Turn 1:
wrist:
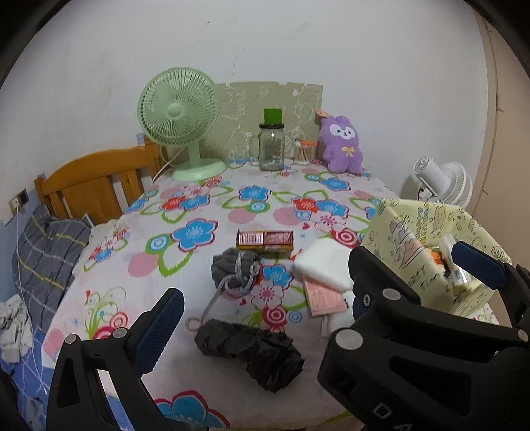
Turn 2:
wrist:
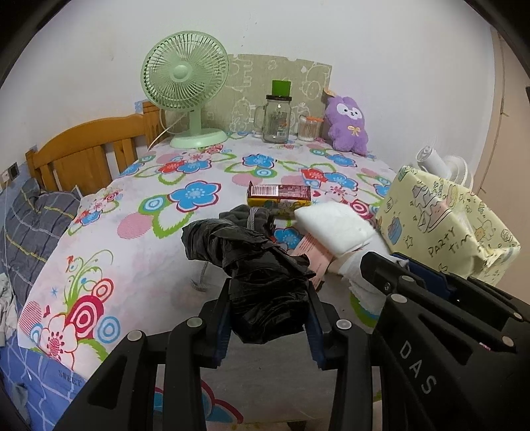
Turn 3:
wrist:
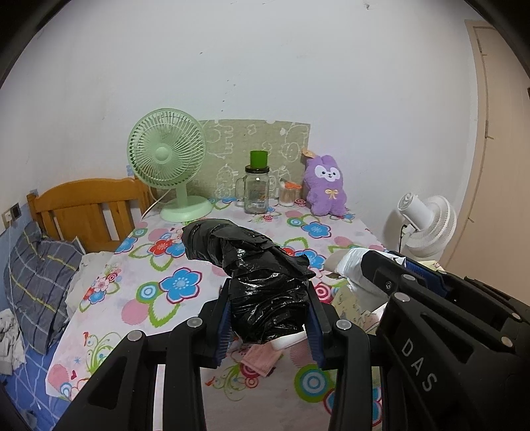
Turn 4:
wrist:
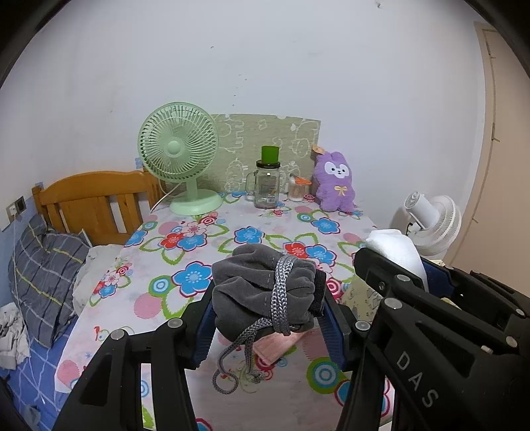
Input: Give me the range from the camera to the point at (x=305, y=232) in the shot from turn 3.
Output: approximately 541 mm
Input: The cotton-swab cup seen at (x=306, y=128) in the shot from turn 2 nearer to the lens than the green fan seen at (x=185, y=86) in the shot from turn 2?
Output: no
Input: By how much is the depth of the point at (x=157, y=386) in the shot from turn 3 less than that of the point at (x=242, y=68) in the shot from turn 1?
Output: 331 mm
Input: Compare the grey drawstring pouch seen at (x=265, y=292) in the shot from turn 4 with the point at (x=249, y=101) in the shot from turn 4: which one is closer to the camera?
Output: the grey drawstring pouch seen at (x=265, y=292) in the shot from turn 4
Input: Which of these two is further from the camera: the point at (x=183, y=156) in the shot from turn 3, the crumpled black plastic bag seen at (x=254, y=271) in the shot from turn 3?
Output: the point at (x=183, y=156) in the shot from turn 3
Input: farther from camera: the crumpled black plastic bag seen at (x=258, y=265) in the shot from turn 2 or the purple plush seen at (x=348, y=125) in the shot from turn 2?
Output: the purple plush
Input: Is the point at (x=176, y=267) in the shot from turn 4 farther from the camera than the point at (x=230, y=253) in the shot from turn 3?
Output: yes
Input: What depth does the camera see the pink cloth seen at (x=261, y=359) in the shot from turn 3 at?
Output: approximately 232 mm
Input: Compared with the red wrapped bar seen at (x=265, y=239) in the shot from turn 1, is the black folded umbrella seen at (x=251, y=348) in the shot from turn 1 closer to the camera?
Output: yes
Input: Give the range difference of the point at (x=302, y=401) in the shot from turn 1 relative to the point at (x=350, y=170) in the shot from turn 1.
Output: approximately -449 mm
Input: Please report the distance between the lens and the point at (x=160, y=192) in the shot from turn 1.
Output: approximately 488 mm
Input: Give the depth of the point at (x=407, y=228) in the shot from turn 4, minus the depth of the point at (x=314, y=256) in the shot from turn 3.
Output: 262 mm
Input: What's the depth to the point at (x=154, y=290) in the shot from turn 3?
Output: approximately 328 mm
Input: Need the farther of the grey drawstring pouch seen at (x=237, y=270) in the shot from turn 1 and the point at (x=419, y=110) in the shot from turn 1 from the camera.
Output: the point at (x=419, y=110) in the shot from turn 1
